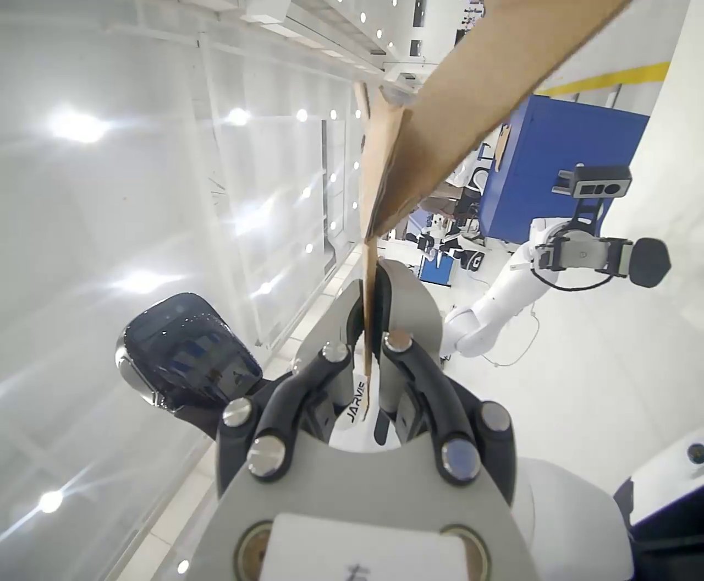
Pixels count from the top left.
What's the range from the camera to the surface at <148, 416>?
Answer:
approx. 322cm
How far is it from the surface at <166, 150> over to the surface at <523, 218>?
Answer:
approx. 394cm
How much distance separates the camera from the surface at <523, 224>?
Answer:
approx. 126cm
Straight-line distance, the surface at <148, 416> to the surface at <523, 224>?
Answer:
approx. 454cm
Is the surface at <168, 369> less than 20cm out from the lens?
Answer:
no
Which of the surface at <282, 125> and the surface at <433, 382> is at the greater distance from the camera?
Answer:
the surface at <282, 125>
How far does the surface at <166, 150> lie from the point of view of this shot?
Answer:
approx. 310cm
